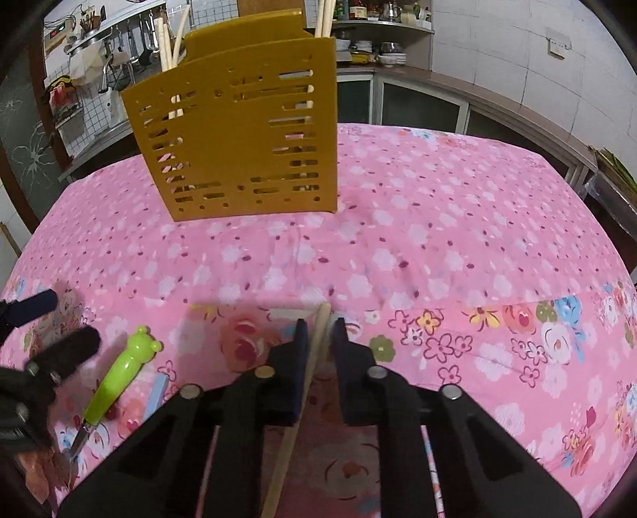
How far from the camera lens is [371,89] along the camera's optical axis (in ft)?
3.41

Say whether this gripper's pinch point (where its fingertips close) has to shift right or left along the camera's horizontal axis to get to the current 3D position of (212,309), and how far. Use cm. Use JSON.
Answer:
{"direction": "left", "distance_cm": 6.7}

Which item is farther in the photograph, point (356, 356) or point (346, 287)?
point (346, 287)

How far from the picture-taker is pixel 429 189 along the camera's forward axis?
206mm

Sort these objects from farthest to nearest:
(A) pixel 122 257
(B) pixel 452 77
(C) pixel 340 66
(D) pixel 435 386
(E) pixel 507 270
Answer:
(B) pixel 452 77
(C) pixel 340 66
(A) pixel 122 257
(E) pixel 507 270
(D) pixel 435 386

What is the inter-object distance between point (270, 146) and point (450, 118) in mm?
1007

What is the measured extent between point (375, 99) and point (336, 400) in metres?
1.37

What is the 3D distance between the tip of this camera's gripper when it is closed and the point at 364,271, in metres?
0.05

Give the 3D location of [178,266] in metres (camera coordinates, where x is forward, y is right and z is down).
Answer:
(0.160, -0.104, 0.004)

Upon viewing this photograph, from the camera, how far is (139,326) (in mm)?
126

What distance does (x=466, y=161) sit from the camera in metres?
0.25

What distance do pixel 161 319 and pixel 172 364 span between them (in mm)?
34

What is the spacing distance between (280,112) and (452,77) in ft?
5.14

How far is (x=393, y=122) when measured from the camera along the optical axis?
1101mm

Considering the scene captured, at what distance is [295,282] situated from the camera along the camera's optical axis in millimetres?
148

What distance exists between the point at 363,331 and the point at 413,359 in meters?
0.03

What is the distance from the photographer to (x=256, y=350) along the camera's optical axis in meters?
0.12

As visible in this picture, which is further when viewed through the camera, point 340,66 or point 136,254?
point 340,66

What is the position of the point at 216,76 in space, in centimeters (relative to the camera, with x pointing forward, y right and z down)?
(10.8, -6.3, -11.2)

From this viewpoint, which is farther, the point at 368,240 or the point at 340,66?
the point at 340,66

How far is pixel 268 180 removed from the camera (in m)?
0.17

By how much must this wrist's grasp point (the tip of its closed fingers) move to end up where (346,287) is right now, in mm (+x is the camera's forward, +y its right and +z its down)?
(15, 15, -21)

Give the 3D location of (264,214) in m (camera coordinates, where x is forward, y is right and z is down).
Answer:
(0.191, -0.044, -0.038)

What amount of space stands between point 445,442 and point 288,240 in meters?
0.15

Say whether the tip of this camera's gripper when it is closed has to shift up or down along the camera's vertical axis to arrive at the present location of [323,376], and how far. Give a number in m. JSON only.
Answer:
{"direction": "down", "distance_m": 0.020}

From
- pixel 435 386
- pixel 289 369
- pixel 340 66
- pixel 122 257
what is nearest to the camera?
pixel 289 369

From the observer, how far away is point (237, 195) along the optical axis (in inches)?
7.04
